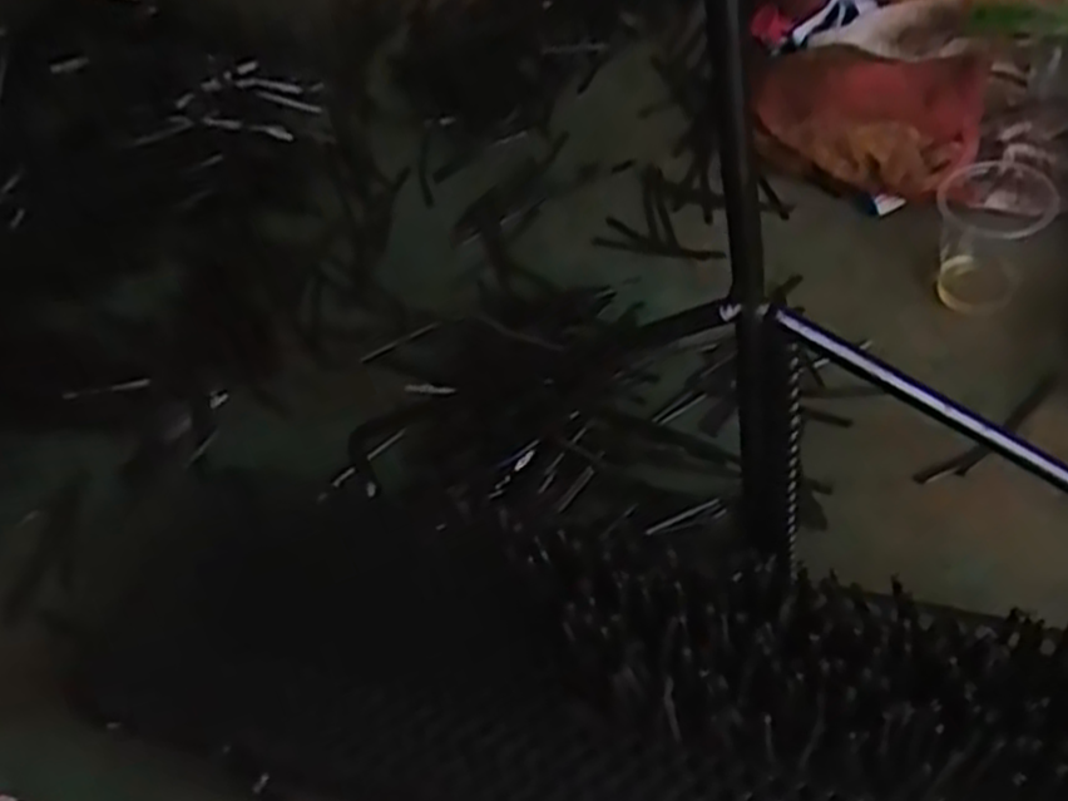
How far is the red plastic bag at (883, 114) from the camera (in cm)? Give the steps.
Endpoints: (752, 115), (981, 128)
Actual size ≈ 16.2 cm
Apparent size = √((981 - 752)² + (128 - 115)²) = 229 px
Focal length ≈ 930 px
Depth = focal length × actual size / apparent size = 930 × 16.2 / 229 = 65.8 cm
